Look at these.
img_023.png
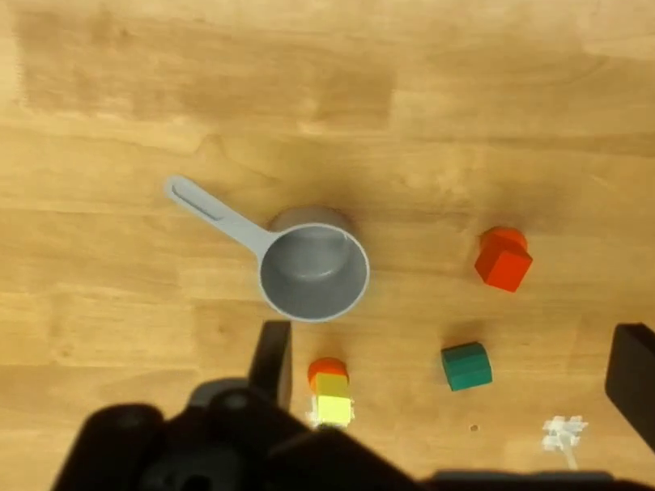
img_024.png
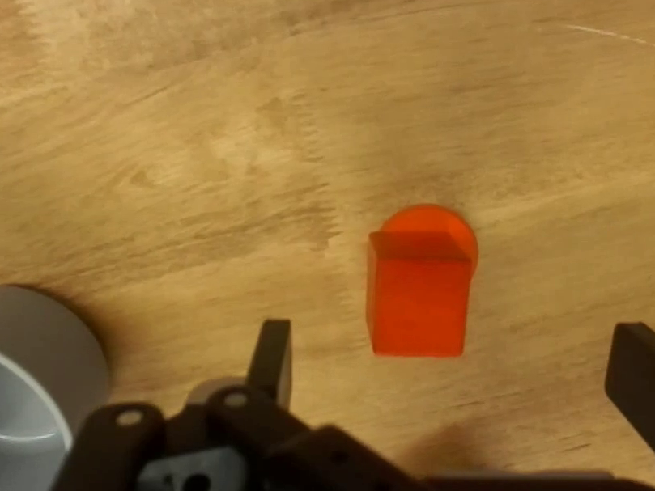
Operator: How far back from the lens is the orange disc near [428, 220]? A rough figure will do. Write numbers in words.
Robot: twenty-one centimetres
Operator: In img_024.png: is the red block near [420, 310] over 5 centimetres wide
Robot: no
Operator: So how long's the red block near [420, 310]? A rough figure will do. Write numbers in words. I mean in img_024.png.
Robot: four centimetres
